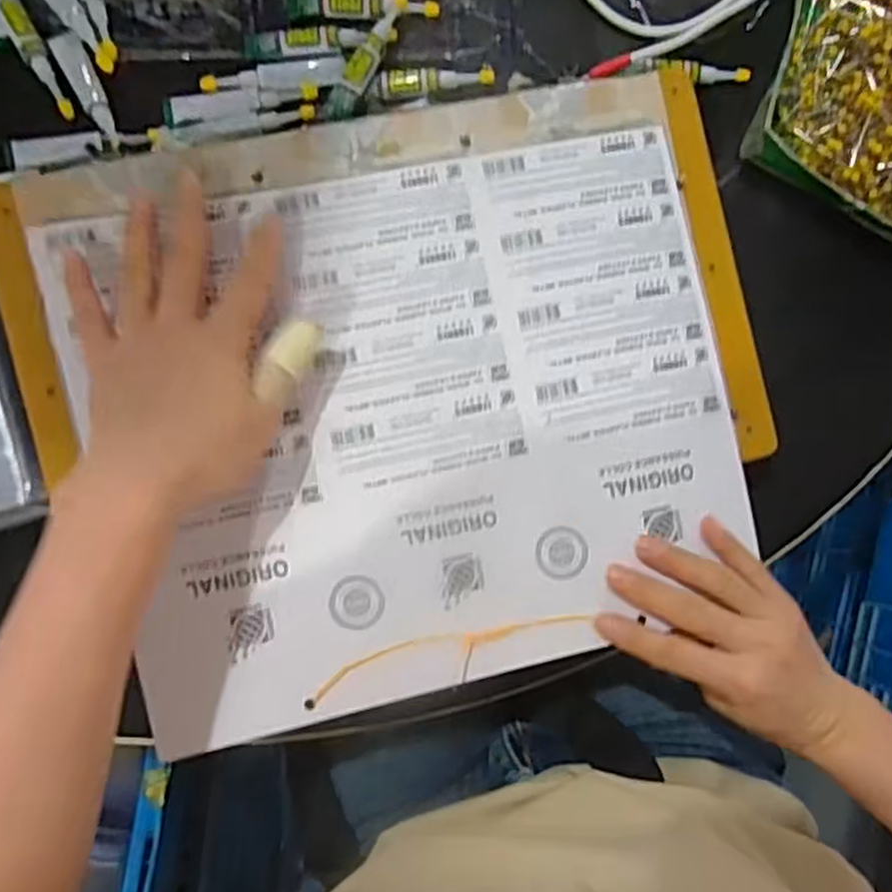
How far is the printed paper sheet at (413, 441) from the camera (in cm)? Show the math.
Edges: (70, 418), (699, 261)
Real span ≈ 33.5 cm
Span in pixels = √((699 - 70)² + (418 - 261)²) = 648 px
Focal length ≈ 760 px
Depth = focal length · real span / span in pixels = 760 · 33.5 / 648 = 39.3 cm
